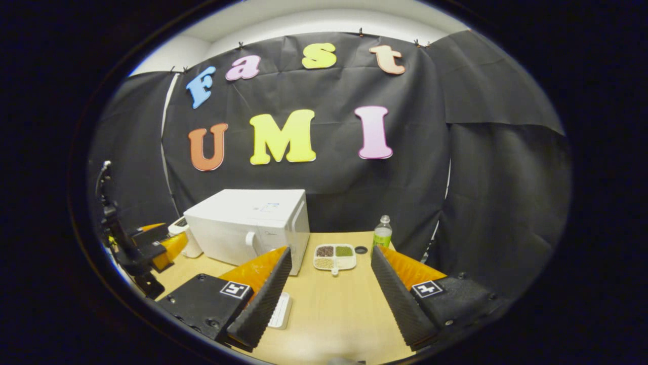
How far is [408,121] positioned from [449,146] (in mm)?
293

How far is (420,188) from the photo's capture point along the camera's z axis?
2.587 feet

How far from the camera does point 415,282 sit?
73mm

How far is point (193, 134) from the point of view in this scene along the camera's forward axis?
0.765m

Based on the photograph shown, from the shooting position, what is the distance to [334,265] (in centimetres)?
51.4

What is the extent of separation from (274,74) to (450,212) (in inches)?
53.20

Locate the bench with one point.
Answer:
[329, 314]

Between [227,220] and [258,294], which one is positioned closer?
[258,294]

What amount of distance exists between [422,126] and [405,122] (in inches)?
4.24

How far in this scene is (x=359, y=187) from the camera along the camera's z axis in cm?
81.9

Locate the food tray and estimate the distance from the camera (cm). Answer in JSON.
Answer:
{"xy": [334, 257], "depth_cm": 56.4}

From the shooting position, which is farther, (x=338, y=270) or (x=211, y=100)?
(x=211, y=100)

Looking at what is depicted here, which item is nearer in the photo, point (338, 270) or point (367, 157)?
point (338, 270)

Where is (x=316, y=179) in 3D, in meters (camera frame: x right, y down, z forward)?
(-0.053, -0.039, 0.827)

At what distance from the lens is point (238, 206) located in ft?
1.644

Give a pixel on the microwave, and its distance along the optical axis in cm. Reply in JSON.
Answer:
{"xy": [250, 225], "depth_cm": 39.5}

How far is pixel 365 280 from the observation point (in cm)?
43.6

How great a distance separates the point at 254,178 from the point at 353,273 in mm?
721

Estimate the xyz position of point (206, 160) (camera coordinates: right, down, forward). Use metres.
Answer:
(-0.760, -0.183, 0.816)

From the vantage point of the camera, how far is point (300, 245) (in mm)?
530
